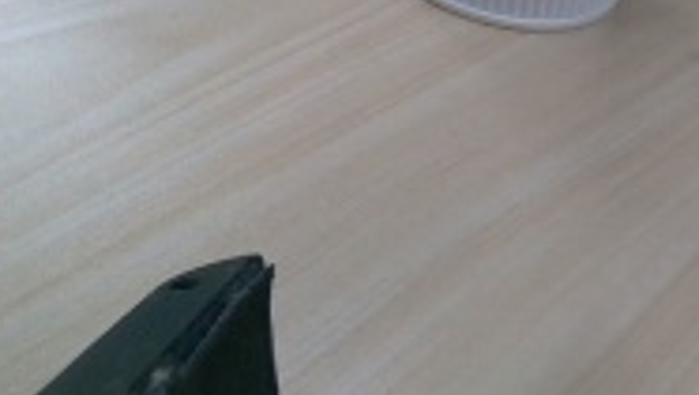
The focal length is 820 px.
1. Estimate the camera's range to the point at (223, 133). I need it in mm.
201
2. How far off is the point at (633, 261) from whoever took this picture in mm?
179
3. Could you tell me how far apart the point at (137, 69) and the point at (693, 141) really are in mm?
144
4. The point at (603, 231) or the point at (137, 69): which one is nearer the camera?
point at (603, 231)
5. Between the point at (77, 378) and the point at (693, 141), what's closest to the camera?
point at (77, 378)
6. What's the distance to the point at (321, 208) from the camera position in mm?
186
